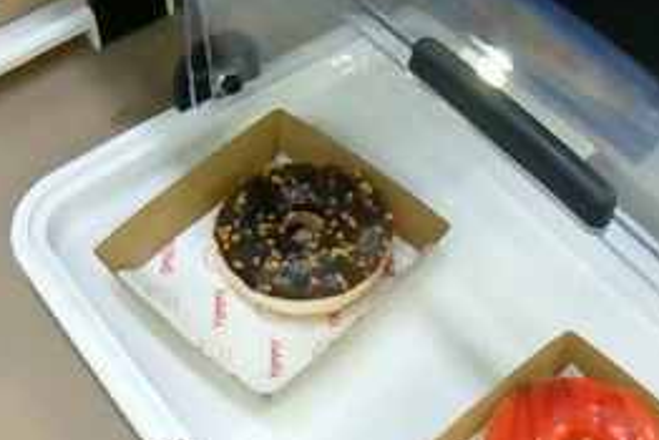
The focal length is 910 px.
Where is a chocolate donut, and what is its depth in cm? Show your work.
Pixel: (305, 232)
Opposite edges: (217, 238), (391, 238)
Span in pixels = 391 - 217 = 174 px
Physical span ≈ 9.1 cm
Depth = focal length · physical span / span in pixels = 910 · 9.1 / 174 = 47.6 cm
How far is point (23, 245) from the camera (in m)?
0.47
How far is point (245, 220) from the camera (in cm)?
48.2
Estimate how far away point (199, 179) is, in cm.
49.8
